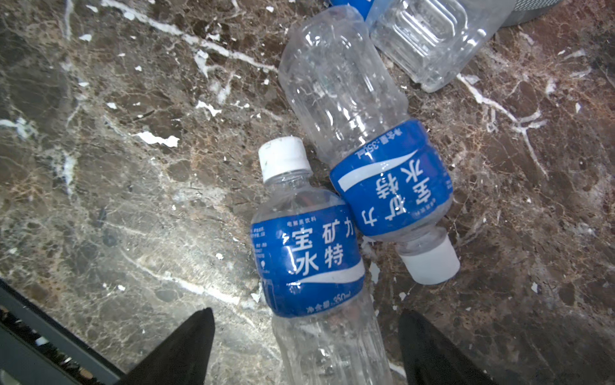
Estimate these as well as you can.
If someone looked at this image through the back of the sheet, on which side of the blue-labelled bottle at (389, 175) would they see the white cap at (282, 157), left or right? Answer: Right.
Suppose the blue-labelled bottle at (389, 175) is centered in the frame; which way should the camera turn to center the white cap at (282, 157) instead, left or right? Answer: Left.
